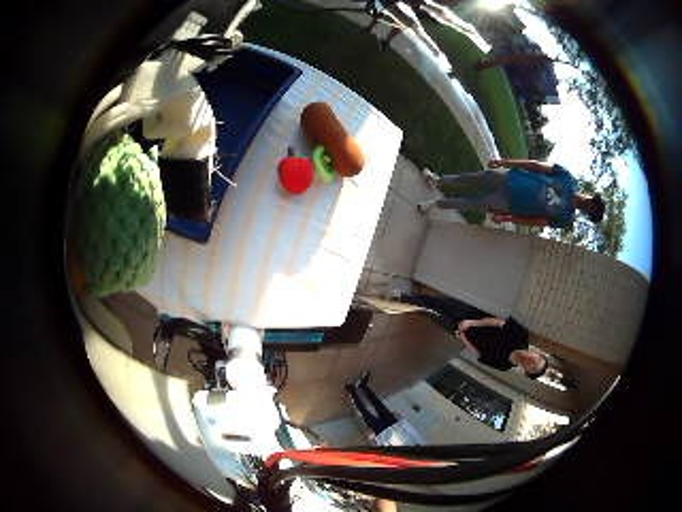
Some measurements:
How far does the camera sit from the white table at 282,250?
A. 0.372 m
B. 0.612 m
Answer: A
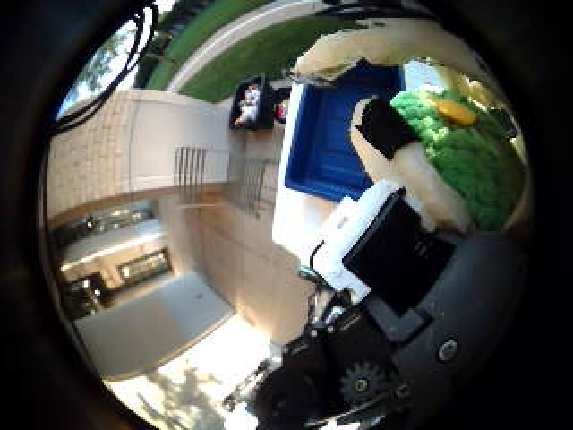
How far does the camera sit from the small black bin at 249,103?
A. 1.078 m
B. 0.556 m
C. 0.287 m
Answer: A
